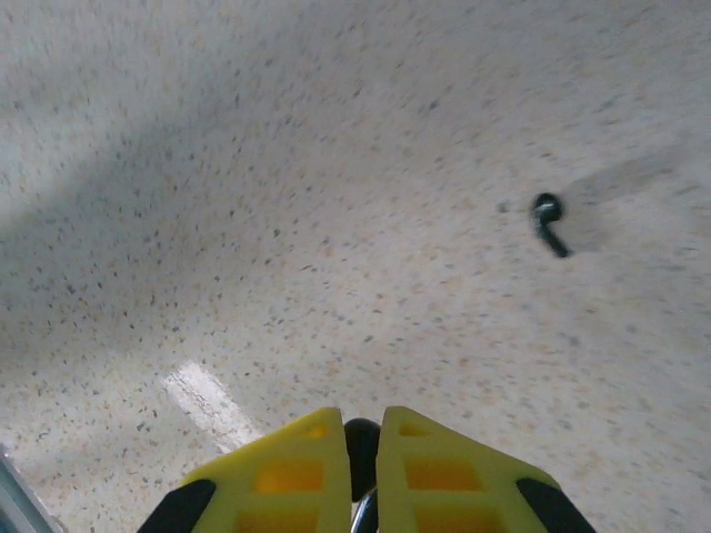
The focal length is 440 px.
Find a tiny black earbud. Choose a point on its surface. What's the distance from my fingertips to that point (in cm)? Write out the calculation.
Where the fingertips would meet: pixel (363, 432), depth ≈ 9.3 cm
Tiny black earbud: pixel (547, 211), depth ≈ 20.2 cm
Ahead = object depth - fingertip depth = 20.2 - 9.3 = 10.9 cm
Right of the fingertips ≈ 8.7 cm
Down from the fingertips ≈ -6.2 cm
Total distance = √(ahead² + right² + down²) = √(10.9² + 8.7² + (-6.2)²) = 15.3 cm
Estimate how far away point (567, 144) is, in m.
0.214
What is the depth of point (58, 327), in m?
0.241
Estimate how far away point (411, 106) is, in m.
0.227
